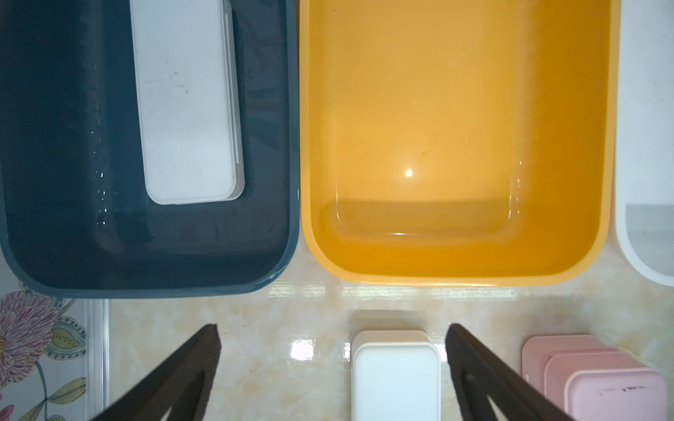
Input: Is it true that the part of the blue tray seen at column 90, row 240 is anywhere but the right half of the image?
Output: yes
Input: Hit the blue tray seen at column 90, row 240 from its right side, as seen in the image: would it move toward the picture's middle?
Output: no
